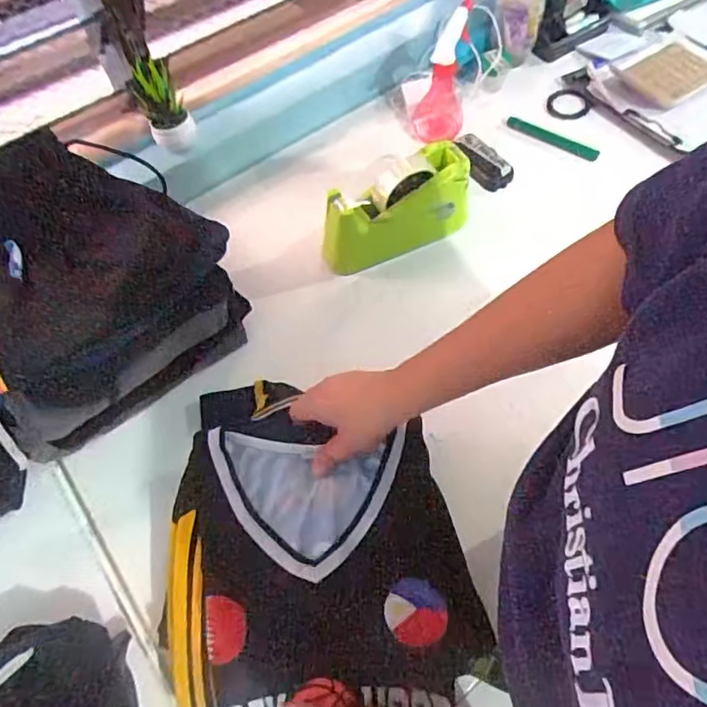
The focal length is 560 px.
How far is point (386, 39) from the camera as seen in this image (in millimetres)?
887

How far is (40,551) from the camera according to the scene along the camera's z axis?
579 mm

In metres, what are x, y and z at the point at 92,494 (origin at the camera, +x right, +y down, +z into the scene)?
(-0.283, 0.154, 0.603)

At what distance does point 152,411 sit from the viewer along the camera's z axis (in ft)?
2.092

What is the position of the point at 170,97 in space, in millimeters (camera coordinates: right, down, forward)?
(-238, -333, 724)

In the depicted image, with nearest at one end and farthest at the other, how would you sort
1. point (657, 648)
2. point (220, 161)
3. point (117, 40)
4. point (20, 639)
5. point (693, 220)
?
1. point (657, 648)
2. point (693, 220)
3. point (20, 639)
4. point (117, 40)
5. point (220, 161)

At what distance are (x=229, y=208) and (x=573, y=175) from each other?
0.501 m

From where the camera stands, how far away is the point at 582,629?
0.247m

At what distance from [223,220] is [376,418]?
0.451 metres

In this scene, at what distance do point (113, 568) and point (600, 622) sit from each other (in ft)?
1.635

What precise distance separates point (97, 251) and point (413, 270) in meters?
0.379

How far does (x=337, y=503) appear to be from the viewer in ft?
1.668

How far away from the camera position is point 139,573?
0.568m

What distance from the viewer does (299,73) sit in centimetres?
84.9

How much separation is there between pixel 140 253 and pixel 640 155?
698mm

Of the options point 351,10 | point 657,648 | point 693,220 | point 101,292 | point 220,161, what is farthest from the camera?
point 351,10

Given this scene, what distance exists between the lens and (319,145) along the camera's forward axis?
85.4cm

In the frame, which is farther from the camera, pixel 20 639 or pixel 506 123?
pixel 506 123

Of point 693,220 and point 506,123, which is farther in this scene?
point 506,123

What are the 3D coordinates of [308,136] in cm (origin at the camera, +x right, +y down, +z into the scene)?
(-6.9, -33.4, 85.5)

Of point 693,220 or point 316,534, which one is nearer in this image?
point 693,220

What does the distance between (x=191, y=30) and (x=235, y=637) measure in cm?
80.2

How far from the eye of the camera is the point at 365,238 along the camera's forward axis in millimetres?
701
